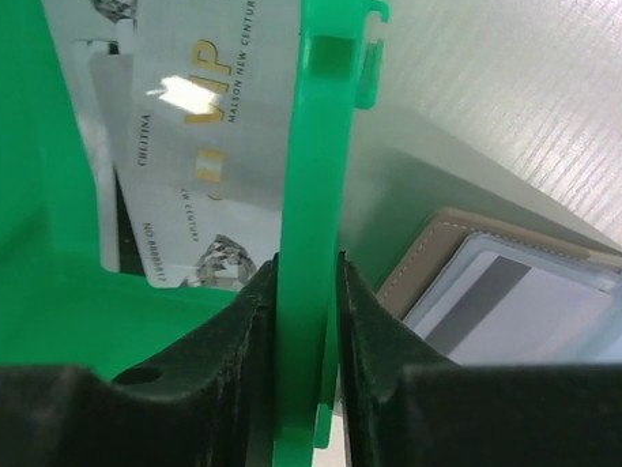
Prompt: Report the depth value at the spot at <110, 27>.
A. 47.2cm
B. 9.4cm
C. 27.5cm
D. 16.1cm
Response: D

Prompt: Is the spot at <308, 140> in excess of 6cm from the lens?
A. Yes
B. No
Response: A

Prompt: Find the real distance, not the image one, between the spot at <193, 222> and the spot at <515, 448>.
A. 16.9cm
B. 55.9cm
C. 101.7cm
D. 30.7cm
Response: A

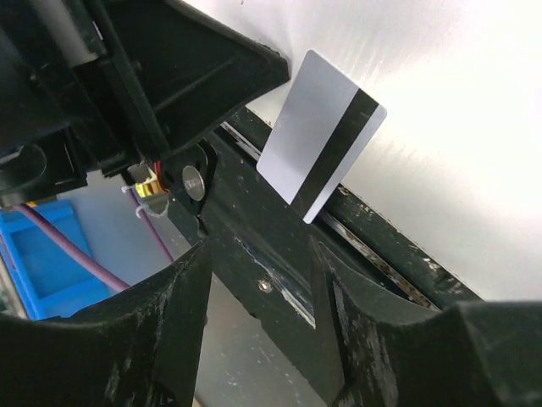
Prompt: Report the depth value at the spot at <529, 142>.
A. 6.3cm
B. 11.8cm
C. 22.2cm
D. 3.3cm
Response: B

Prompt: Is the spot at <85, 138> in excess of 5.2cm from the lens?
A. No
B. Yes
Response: B

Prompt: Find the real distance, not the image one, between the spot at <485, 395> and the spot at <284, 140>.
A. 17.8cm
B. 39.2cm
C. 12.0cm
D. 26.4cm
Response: A

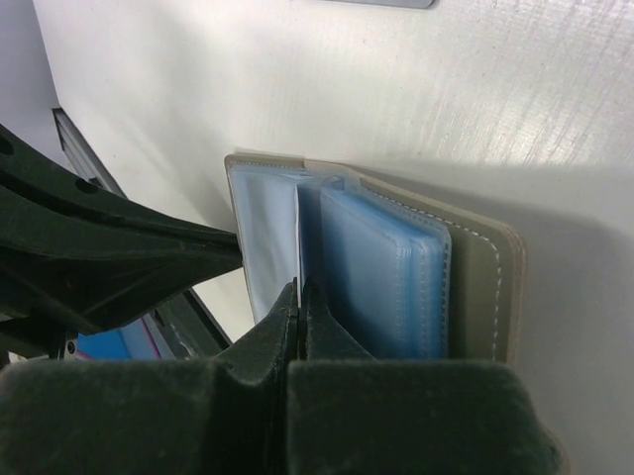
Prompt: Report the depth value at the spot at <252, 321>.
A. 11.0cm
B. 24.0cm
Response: B

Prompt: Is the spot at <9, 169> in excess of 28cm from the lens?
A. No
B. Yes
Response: A

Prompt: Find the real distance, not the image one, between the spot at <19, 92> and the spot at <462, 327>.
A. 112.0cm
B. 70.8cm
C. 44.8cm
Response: B

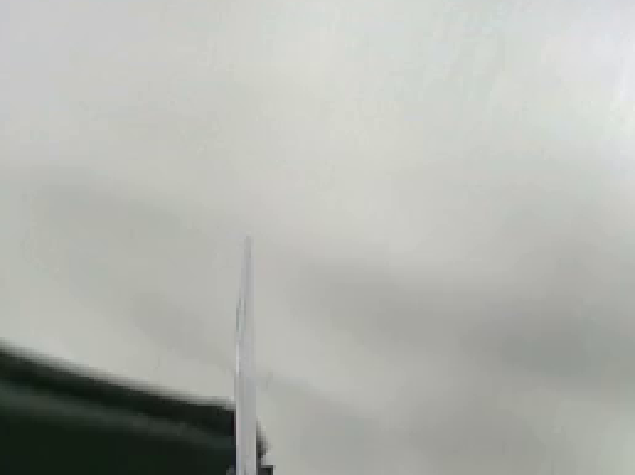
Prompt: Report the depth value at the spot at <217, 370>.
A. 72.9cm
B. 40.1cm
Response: B

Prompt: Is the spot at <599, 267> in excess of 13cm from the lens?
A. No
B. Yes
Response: B

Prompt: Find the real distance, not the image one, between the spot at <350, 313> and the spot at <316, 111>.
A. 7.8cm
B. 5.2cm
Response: A

